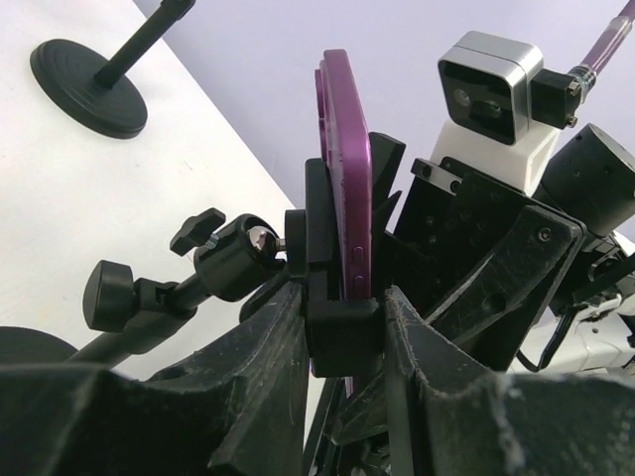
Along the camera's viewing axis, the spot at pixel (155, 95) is 57.1 cm out.
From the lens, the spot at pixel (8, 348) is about 26.9 cm away.
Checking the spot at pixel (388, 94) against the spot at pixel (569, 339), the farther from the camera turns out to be the spot at pixel (388, 94).
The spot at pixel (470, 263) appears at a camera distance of 20.3 cm.
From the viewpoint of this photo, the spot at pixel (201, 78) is 73.0 cm away.
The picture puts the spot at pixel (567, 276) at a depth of 27.0 cm.
